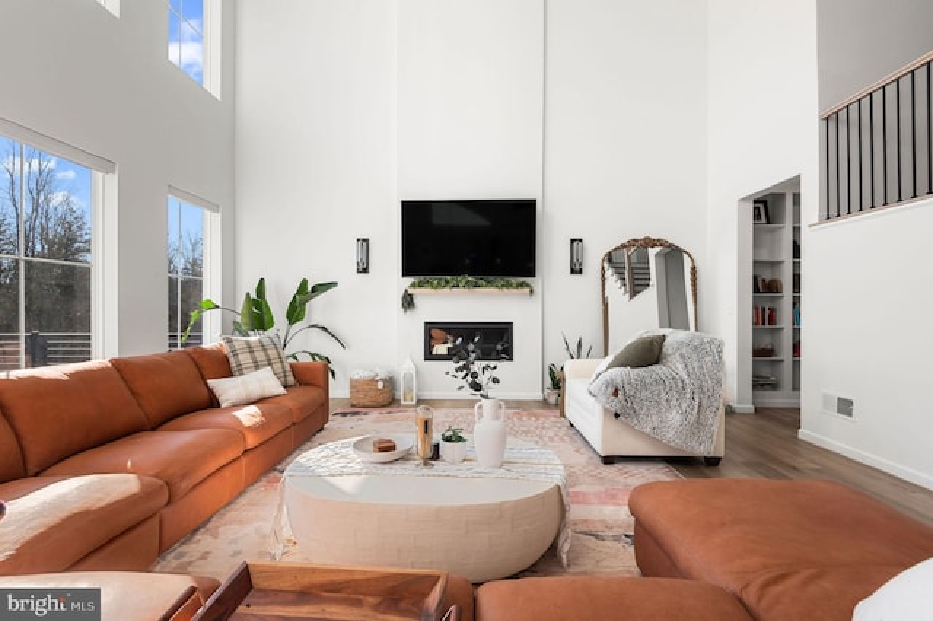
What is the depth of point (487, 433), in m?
2.074
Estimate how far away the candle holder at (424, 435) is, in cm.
213.9
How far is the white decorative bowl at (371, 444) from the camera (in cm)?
228.4
